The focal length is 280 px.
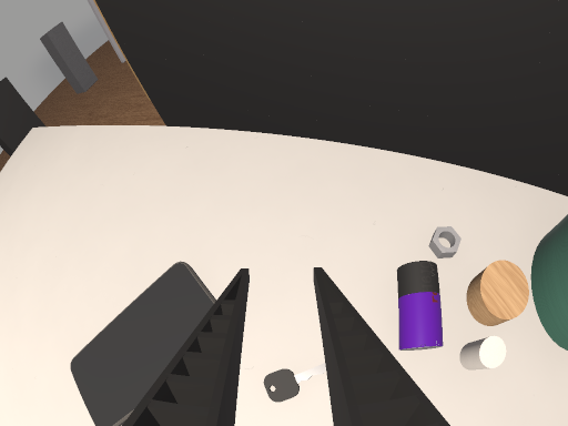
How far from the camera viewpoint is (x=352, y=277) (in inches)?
7.02

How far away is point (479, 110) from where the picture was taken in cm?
47.7

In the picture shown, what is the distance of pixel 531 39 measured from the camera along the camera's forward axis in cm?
29.4

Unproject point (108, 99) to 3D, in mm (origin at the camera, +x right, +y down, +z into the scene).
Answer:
(-1538, -995, 2002)

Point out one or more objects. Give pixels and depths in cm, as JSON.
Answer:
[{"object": "key", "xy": [288, 382], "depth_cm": 14.7}, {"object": "nut", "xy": [449, 237], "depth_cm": 17.4}, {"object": "cylinder", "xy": [497, 293], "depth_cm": 13.1}, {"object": "cap", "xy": [483, 353], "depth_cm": 11.1}, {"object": "battery", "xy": [419, 306], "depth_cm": 13.6}, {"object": "phone", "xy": [140, 344], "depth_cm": 16.8}]

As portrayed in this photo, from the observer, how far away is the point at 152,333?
0.562ft

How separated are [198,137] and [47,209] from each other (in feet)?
0.78

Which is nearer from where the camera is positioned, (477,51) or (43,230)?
(43,230)

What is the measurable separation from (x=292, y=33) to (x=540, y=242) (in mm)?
554

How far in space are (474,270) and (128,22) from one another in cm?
87.7

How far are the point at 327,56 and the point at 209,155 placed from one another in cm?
41.0

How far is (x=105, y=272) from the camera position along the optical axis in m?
0.21

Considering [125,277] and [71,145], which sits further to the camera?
[71,145]

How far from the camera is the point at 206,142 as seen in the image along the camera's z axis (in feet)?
0.90

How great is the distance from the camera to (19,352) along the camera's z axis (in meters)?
0.18

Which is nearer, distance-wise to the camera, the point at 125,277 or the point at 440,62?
the point at 125,277

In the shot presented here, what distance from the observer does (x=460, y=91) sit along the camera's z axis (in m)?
0.46

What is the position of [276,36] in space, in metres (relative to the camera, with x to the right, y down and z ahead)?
(-0.015, -0.374, 0.516)
